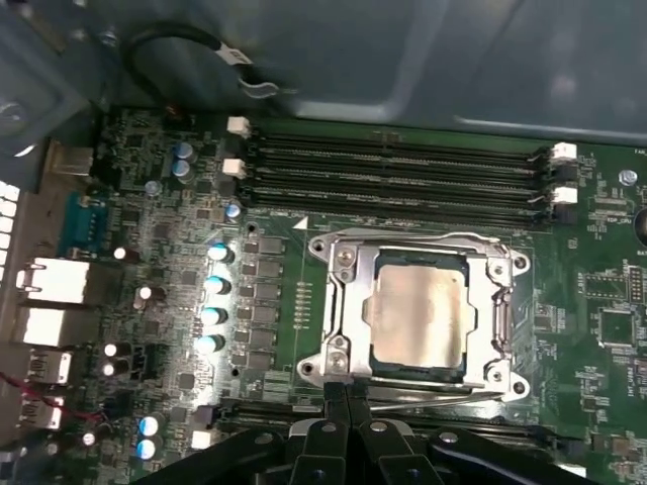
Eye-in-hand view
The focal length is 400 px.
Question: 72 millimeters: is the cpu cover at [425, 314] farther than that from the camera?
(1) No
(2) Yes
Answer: (2)

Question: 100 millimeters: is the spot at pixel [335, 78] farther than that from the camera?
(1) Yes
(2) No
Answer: (1)

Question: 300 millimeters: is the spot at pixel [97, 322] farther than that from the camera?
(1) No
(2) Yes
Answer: (1)

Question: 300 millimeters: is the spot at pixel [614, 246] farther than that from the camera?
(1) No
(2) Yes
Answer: (1)

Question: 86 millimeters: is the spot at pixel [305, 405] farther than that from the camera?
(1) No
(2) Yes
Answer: (2)

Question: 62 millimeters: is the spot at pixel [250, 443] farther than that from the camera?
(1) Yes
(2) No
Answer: (1)

